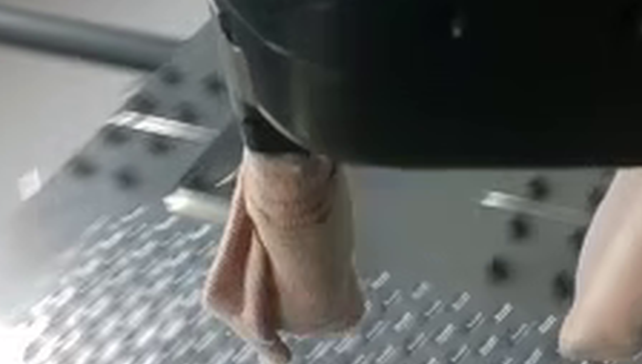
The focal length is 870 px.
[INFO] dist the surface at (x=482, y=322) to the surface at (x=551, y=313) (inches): 1.2
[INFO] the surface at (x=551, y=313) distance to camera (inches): 14.5
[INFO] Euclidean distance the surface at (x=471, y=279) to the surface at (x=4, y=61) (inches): 70.1
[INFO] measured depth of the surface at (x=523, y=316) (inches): 14.6
